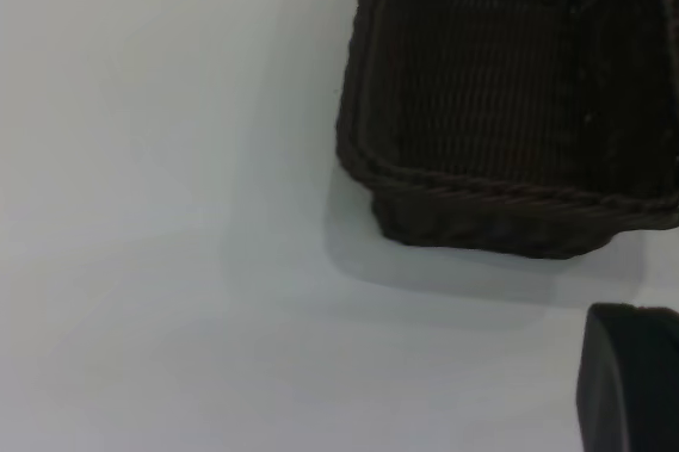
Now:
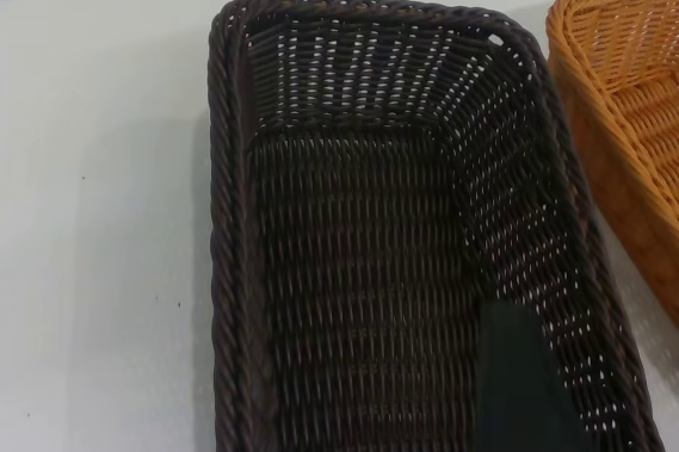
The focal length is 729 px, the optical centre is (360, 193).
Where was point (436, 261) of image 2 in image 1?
[550, 81]
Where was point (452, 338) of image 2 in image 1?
[553, 134]
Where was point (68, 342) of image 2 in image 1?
[254, 96]
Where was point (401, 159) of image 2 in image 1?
[534, 8]
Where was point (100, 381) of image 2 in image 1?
[272, 122]
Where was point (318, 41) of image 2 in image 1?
out of view
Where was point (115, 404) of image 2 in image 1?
[280, 137]
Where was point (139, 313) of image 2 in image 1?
[306, 86]
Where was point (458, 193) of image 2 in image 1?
[581, 36]
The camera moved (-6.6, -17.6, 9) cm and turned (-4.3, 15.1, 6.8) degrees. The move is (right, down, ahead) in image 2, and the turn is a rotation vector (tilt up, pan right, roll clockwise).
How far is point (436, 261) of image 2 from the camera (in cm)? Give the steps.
Match in image 1: (550, 81)
Lens distortion: small
Corrected for the turn = (550, 81) rotated by (4.3, -15.1, -6.8) degrees = (338, 18)
Shift in y = 18 - 261 = -243 px
Pixels from centre = 18 - 193 = -175 px
Depth = (focal length * move down - pixels from centre * move ahead) / shift = (729 * (-17.6) - (-175) * 9) / (-243) = (-12830.4 - (-1575)) / (-243) = -11255.4 / (-243) = 46.3 cm
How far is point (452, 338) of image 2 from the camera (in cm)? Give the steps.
Match in image 1: (553, 134)
Lens distortion: small
Corrected for the turn = (553, 134) rotated by (4.3, -15.1, -6.8) degrees = (346, 70)
Shift in y = 70 - 338 = -268 px
Pixels from centre = 70 - 193 = -123 px
Depth = (focal length * move down - pixels from centre * move ahead) / shift = (729 * (-17.6) - (-123) * 9) / (-268) = (-12830.4 - (-1107)) / (-268) = -11723.4 / (-268) = 43.7 cm
